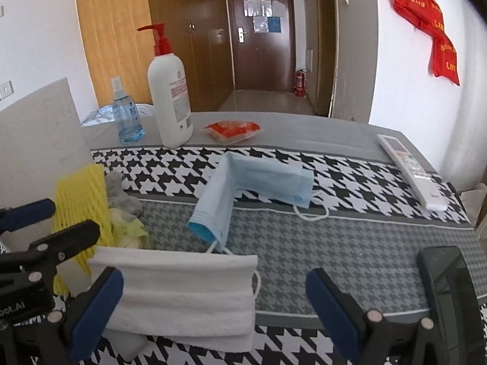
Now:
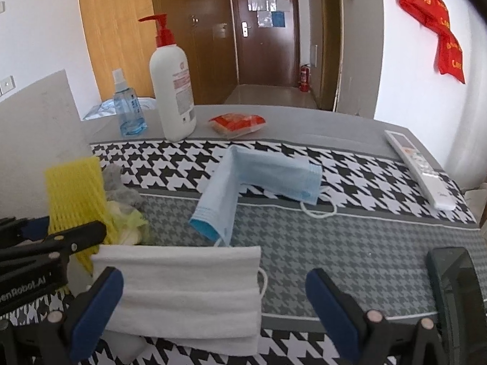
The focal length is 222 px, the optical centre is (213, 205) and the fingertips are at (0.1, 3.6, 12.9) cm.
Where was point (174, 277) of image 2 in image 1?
[172, 279]
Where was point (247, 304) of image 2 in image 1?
[242, 304]
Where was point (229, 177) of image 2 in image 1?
[224, 183]
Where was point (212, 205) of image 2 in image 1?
[208, 210]
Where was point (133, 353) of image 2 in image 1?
[134, 350]
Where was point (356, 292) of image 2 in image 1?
[347, 290]
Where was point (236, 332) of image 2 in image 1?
[232, 331]
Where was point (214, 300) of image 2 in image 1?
[211, 300]
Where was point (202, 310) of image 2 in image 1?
[200, 309]
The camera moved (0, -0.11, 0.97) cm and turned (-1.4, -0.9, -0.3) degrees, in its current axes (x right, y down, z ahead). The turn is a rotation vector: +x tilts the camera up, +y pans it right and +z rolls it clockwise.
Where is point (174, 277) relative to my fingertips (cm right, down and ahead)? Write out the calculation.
In image 1: (172, 279)
Lens distortion: small
With the camera's turn undone = (172, 279) rotated by (1.4, 0.9, 0.3) degrees = (176, 273)
Disparity in y = 273 − 277 = -4 px, too small to triangulate
Depth by eye ≈ 13.4 cm
Right of the camera ≈ -2.5 cm
Down from the camera ≈ 4.6 cm
From the fingertips = (right, down, depth) − fingertips = (-2.5, 4.6, 13.4) − (0.1, 3.6, 12.9) = (-2.6, 1.0, 0.5) cm
Would closing now pinch that exact spot? maybe
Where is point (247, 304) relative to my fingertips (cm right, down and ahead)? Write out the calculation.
In image 1: (242, 304)
Lens distortion: small
With the camera's turn undone = (242, 304) rotated by (1.4, 0.9, 0.3) degrees = (245, 298)
Disparity in y = 298 − 304 = -6 px, too small to triangulate
Depth by eye ≈ 12.9 cm
Right of the camera ≈ 2.1 cm
Down from the camera ≈ 6.3 cm
From the fingertips = (right, down, depth) − fingertips = (2.1, 6.3, 12.9) − (0.1, 3.6, 12.9) = (2.0, 2.7, 0.0) cm
Would closing now pinch that exact spot? no
